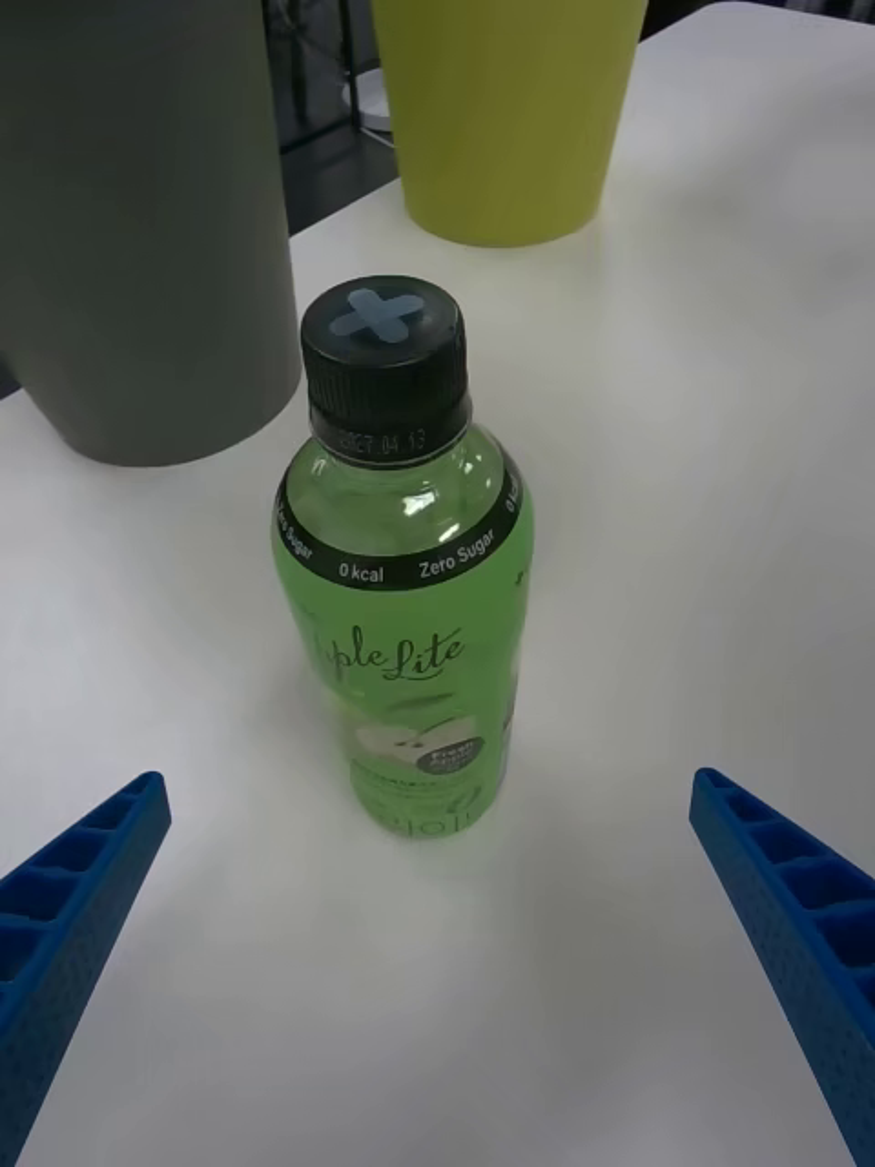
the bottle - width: 59 millimeters
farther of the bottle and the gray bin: the gray bin
